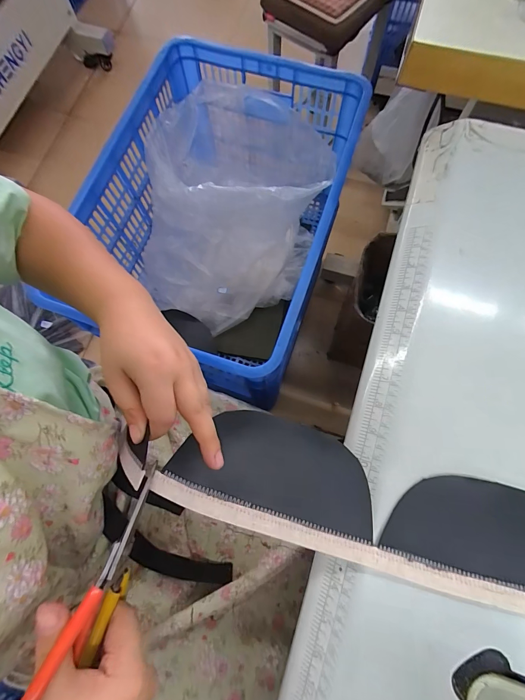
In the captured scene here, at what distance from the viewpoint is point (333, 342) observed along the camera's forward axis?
1.05 metres

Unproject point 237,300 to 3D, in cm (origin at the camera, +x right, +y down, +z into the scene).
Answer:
(-5.9, -11.8, 78.7)

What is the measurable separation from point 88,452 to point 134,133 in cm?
60.5

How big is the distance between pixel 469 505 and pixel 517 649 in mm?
102

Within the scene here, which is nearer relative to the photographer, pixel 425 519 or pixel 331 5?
pixel 425 519

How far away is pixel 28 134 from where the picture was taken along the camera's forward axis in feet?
5.04

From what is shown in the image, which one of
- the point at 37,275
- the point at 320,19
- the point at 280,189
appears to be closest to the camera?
the point at 37,275

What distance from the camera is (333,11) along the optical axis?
2.577 feet

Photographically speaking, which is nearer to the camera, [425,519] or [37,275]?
[425,519]

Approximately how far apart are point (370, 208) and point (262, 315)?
0.72 meters

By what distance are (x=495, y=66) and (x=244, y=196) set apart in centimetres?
35.5

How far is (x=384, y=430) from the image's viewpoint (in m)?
0.30

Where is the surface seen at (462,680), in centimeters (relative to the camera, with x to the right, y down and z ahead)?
(15.1, 24.9, 24.9)

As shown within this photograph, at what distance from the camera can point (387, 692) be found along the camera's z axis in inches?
9.59

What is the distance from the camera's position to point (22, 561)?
22.3cm

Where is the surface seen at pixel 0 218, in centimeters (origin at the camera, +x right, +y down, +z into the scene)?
(-22.2, -11.2, 28.0)

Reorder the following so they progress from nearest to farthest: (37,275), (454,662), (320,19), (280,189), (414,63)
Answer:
1. (454,662)
2. (37,275)
3. (414,63)
4. (280,189)
5. (320,19)

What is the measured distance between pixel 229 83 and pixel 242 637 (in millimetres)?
908

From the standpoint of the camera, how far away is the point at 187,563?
417mm

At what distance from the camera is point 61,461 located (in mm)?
249

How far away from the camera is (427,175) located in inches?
15.02

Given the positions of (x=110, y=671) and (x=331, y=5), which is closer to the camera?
(x=110, y=671)

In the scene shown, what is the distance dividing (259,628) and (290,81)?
0.89m
